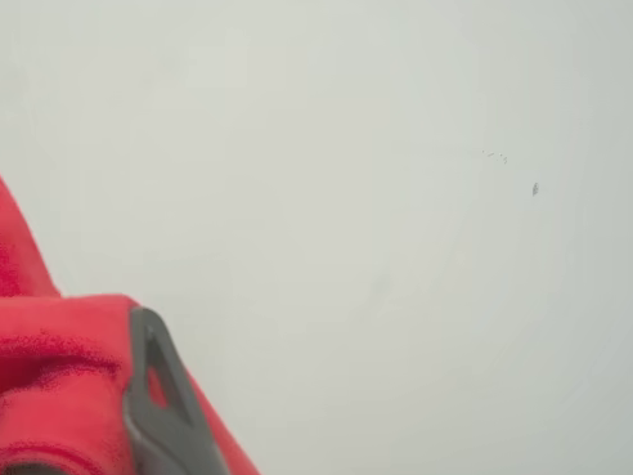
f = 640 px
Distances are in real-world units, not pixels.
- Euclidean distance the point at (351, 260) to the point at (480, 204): 11.3 centimetres.
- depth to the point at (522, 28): 54.3 centimetres.
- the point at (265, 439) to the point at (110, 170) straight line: 33.0 centimetres.
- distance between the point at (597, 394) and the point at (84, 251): 50.6 centimetres.
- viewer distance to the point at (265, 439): 63.0 centimetres.
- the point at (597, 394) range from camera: 55.2 centimetres.
